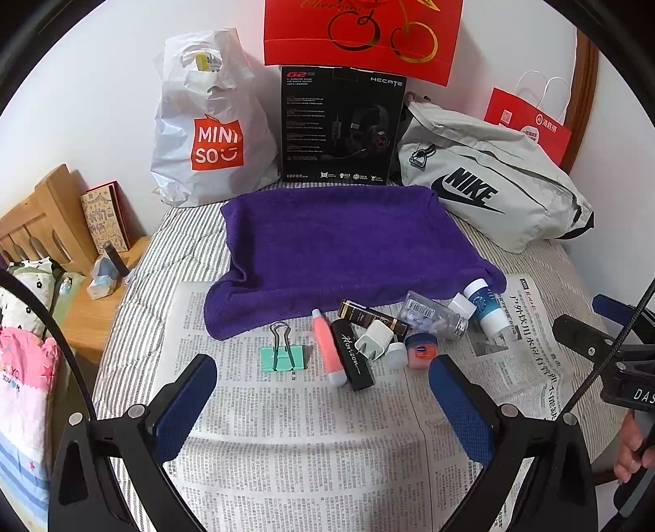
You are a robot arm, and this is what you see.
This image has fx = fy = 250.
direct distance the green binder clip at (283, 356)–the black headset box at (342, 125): 14.9 inches
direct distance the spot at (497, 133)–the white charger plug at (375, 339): 16.3 inches
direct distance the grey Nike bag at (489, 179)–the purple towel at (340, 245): 11.3 inches
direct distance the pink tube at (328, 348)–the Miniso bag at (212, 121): 13.5 inches
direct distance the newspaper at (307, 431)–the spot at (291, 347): 3.3 inches
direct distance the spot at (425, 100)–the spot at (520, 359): 18.3 inches
